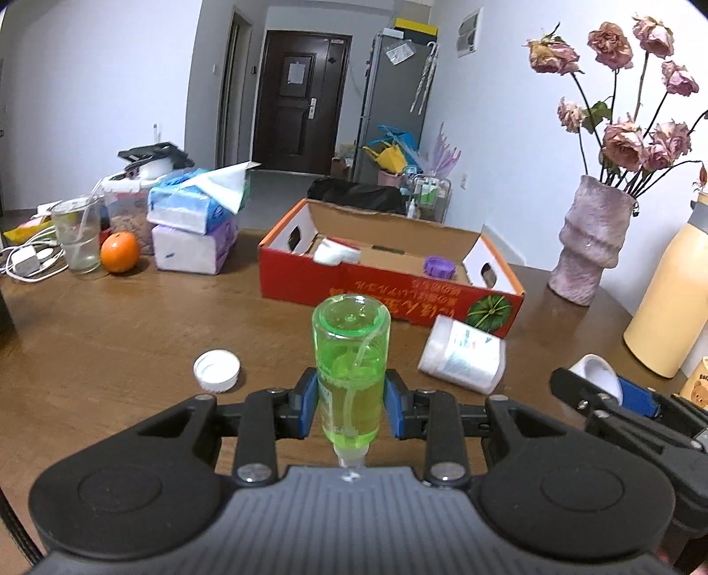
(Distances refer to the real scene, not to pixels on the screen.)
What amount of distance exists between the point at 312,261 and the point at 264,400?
0.945 ft

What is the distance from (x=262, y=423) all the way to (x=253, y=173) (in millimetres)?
4715

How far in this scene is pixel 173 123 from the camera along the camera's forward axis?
2115mm

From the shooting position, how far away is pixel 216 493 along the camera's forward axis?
0.164 feet

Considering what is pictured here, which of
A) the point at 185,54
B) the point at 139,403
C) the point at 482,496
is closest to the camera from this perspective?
the point at 482,496

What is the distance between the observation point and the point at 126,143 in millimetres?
2113

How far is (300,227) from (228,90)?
3.593 metres

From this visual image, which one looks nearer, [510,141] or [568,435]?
[568,435]

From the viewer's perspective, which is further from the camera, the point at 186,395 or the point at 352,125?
the point at 352,125

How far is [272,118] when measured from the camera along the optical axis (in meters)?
4.077

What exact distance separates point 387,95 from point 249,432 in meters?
3.091

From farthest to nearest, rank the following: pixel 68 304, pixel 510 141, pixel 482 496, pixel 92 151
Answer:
pixel 92 151
pixel 510 141
pixel 68 304
pixel 482 496

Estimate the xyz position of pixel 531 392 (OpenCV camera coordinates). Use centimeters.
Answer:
(20.4, 11.2, 32.6)

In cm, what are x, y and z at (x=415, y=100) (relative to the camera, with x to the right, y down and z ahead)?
(56.7, -175.5, 258.7)

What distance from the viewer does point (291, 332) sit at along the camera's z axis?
0.365 meters

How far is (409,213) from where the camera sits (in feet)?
6.682

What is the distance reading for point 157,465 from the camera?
5.4 centimetres

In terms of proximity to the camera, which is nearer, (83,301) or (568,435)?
(568,435)

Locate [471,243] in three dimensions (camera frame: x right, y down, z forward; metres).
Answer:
(0.218, -0.094, 0.576)

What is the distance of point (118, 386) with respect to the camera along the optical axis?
0.247 metres

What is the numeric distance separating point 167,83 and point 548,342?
289.4 centimetres

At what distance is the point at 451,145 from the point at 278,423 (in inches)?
90.94

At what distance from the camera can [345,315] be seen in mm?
133
